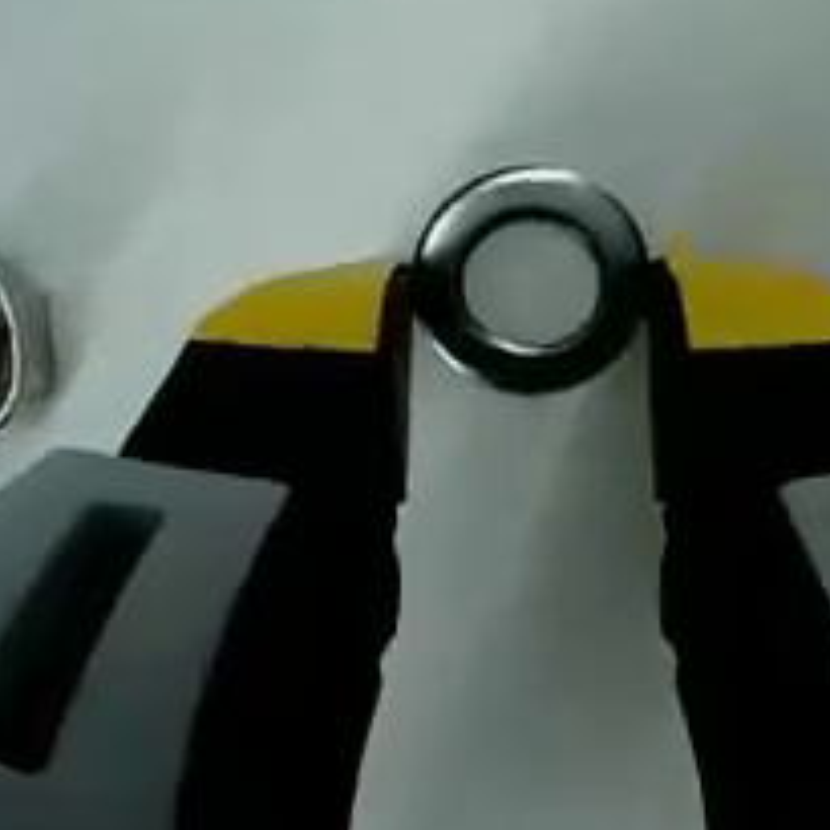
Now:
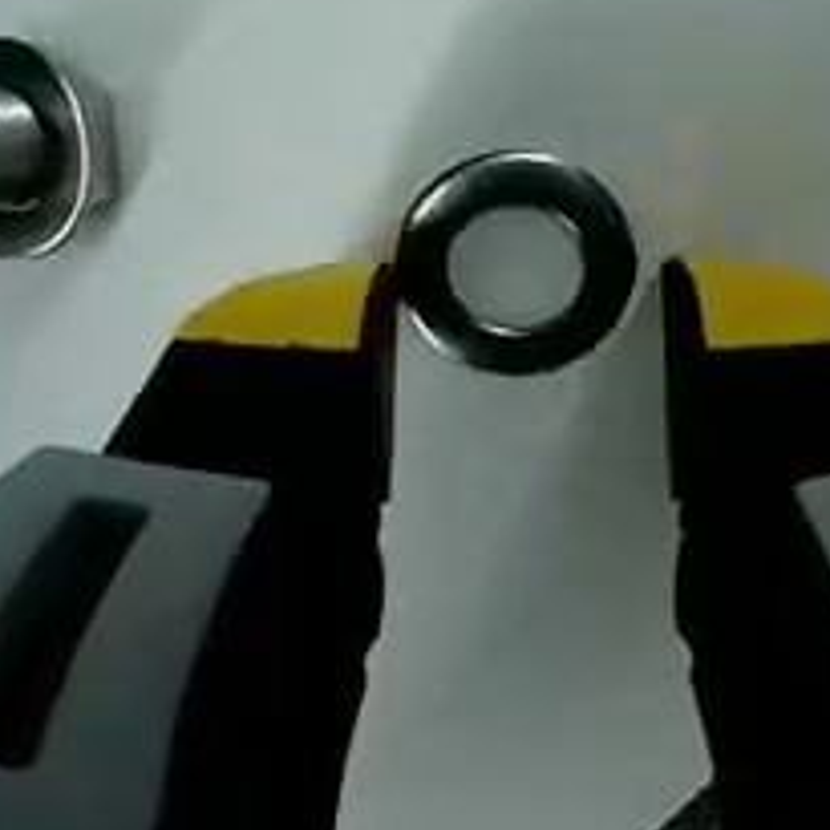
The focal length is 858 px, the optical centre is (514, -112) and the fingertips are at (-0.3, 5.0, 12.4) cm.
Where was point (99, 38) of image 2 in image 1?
[35, 236]
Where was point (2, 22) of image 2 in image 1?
out of view
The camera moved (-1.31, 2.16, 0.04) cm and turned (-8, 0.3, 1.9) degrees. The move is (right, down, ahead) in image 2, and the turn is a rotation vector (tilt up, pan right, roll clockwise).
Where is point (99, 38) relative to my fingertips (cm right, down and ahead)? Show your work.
Match in image 1: (35, 236)
Lens distortion: too large to triangulate
Estimated depth ≈ 13.1 cm
Right of the camera ≈ -7.0 cm
Down from the camera ≈ 2.5 cm
Offset = (right, down, depth) − fingertips = (-7.0, 2.5, 13.1) − (-0.3, 5.0, 12.4) = (-6.7, -2.5, 0.7) cm
Between the fingers? no
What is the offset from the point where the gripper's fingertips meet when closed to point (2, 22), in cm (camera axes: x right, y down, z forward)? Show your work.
Match in image 1: out of view, so can't triangulate
Estimated depth ≈ 13.2 cm
Right of the camera ≈ -9.2 cm
Down from the camera ≈ 2.4 cm
Offset = (right, down, depth) − fingertips = (-9.2, 2.4, 13.2) − (-0.3, 5.0, 12.4) = (-8.9, -2.6, 0.8) cm
Between the fingers? no
